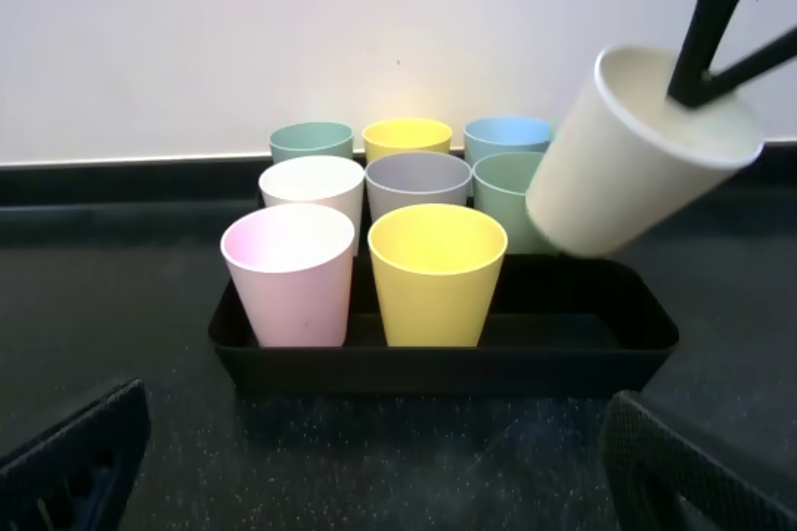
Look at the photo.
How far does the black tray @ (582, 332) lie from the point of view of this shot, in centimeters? About 31.2 centimeters.
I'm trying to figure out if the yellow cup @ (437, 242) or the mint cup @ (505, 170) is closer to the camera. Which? The yellow cup.
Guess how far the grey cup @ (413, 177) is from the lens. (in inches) About 14.1 inches.
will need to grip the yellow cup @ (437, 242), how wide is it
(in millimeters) About 61 millimeters.
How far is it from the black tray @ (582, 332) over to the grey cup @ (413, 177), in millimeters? About 158 millimeters.
